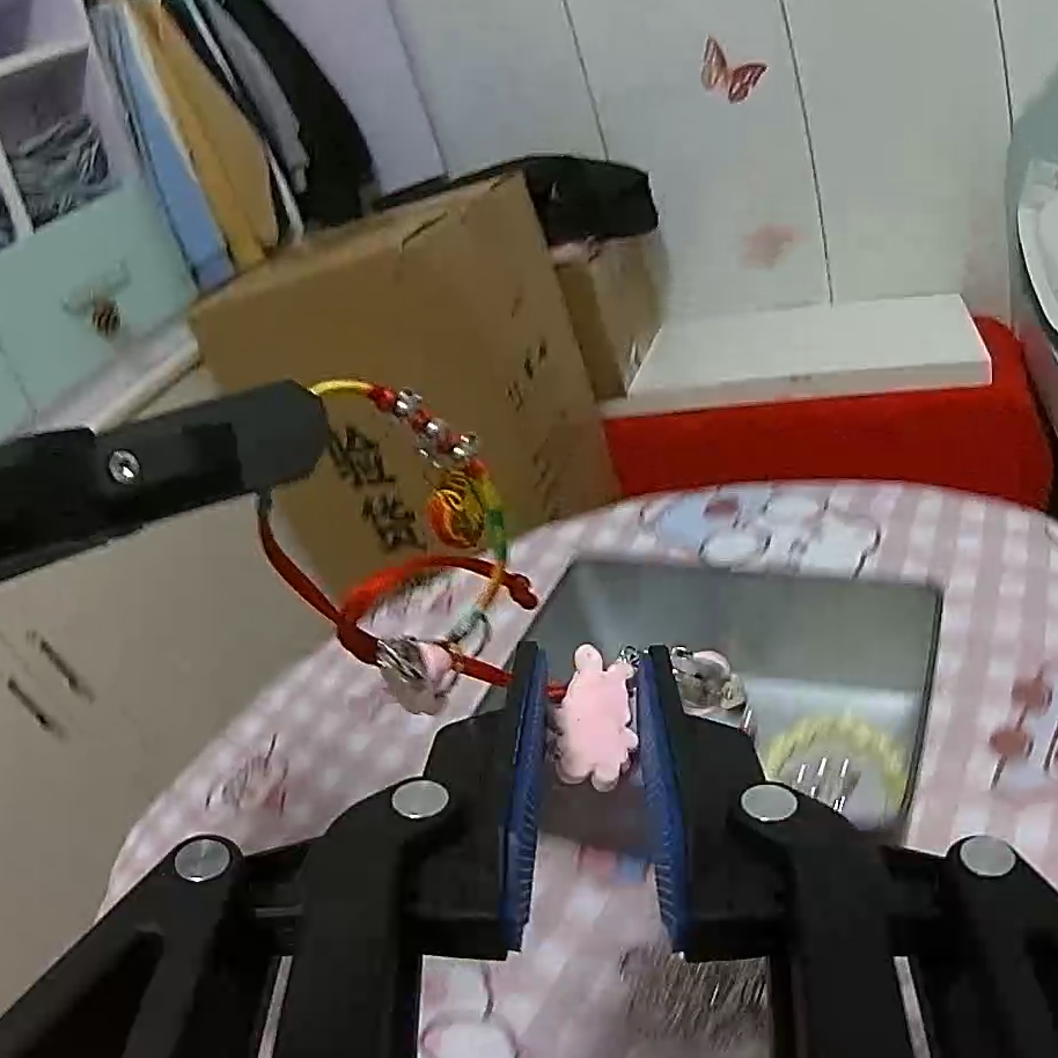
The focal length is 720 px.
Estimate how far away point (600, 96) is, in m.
1.22
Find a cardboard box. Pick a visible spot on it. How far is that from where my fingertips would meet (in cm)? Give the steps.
Where the fingertips would meet: at (592, 685), depth ≈ 12.9 cm
Cardboard box: at (611, 295), depth ≈ 119.9 cm
Forward = object depth − fingertip depth = 119.9 − 12.9 = 107.0 cm
Right of the fingertips ≈ 4.3 cm
Down from the fingertips ≈ -36.6 cm
Total distance = √(forward² + right² + down²) = √(107.0² + 4.3² + (-36.6)²) = 113.2 cm
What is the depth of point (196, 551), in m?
0.95
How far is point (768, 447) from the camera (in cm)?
116.1
